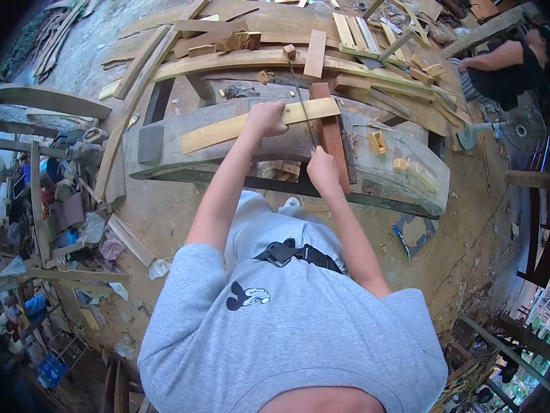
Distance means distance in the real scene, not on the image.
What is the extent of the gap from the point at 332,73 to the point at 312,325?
66.0 cm

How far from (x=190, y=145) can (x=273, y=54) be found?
15.16 inches

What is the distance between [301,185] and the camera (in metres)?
0.578

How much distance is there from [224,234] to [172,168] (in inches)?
12.83

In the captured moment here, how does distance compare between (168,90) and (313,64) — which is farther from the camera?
(168,90)

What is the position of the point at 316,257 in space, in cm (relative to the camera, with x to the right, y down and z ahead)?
(7.2, 8.9, 36.0)

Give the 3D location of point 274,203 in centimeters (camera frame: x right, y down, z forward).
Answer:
(-0.1, -1.6, 130.1)

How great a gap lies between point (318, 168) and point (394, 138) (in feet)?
1.049

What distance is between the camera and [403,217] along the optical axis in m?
1.351

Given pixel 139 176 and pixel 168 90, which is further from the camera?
pixel 168 90

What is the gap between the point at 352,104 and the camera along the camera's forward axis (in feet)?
3.905

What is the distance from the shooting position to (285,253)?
352 millimetres

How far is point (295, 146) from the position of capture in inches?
20.33

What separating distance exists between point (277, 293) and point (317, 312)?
52 millimetres

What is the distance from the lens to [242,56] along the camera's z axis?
521 mm

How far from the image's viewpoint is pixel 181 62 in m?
0.517

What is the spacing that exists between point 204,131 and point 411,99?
0.705m

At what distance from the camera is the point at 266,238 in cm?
39.5

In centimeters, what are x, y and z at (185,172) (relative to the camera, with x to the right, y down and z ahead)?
(-25.2, -9.6, 55.4)

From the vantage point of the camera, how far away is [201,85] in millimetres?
915
